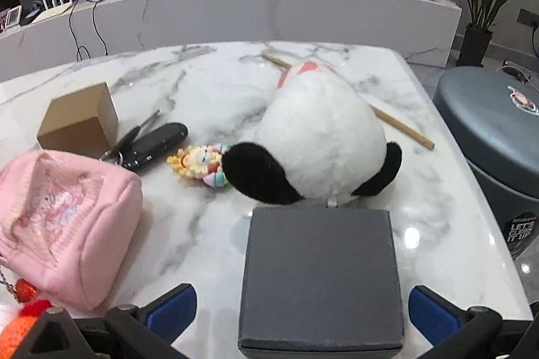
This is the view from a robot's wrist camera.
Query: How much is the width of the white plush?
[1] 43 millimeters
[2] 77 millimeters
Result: [2]
